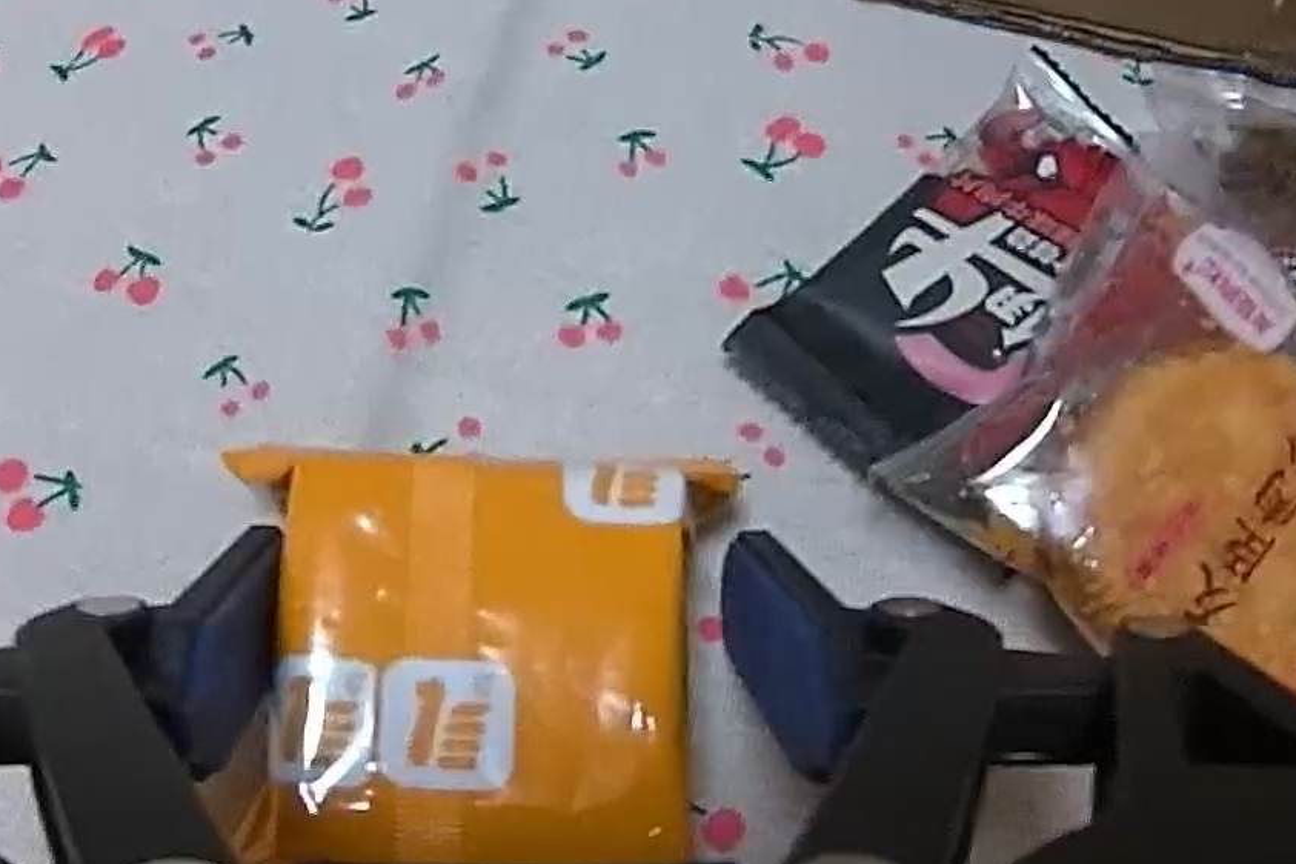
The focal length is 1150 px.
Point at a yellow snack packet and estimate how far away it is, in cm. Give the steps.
Location: (478, 695)
Edge pixels: (278, 665), (685, 652)
Size in pixels = sqrt((685 - 278)^2 + (665 - 652)^2) = 407 px
Actual size: about 4.8 cm
Depth = focal length * actual size / size in pixels = 1150 * 4.8 / 407 = 13.6 cm
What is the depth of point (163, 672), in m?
0.096
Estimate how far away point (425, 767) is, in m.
0.123
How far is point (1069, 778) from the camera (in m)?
0.135
